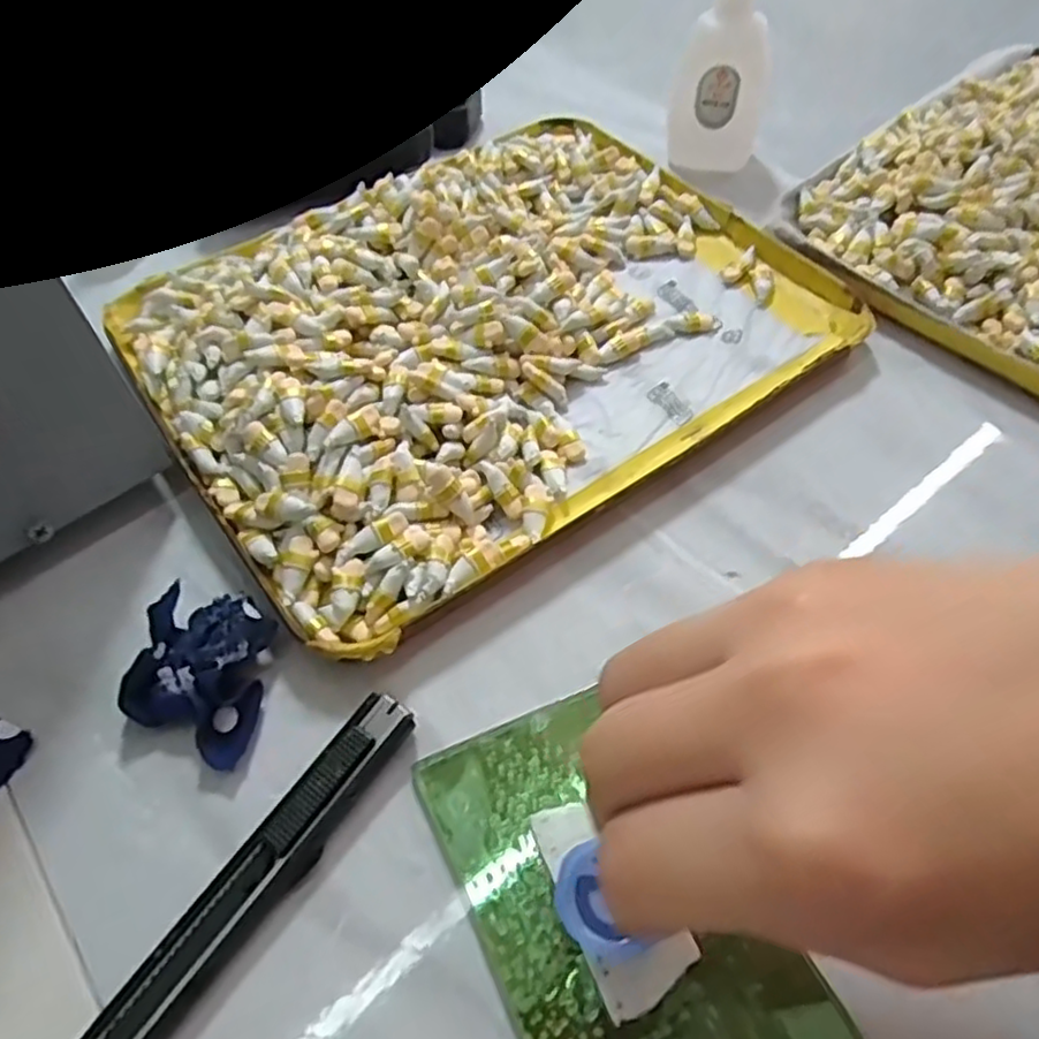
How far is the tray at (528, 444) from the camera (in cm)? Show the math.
Endpoints: (278, 612), (813, 261)
Physical size ≈ 24.8 cm
Apparent size = √((813 - 278)² + (612 - 261)²) = 640 px
Focal length ≈ 750 px
Depth = focal length · physical size / apparent size = 750 · 24.8 / 640 = 29.1 cm
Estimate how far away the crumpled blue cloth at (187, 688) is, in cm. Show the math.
Endpoints: (251, 600), (197, 748)
Physical size ≈ 4.5 cm
Apparent size = √((251 - 197)² + (748 - 600)²) = 158 px
Depth = focal length · physical size / apparent size = 750 · 4.5 / 158 = 21.4 cm
